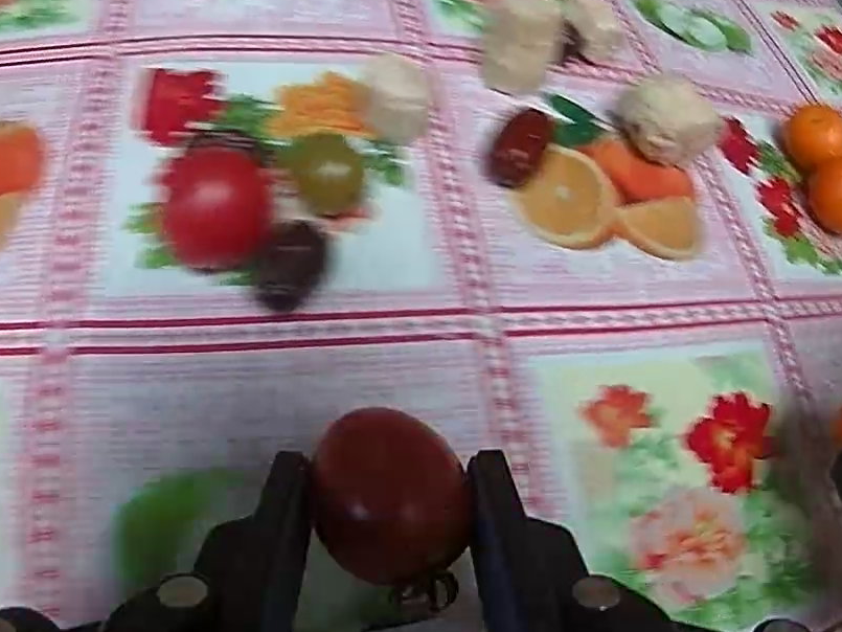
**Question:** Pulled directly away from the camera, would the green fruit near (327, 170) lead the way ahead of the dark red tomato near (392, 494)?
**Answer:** Yes.

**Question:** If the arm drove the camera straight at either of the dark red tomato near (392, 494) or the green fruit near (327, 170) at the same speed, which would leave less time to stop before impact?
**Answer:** The dark red tomato.

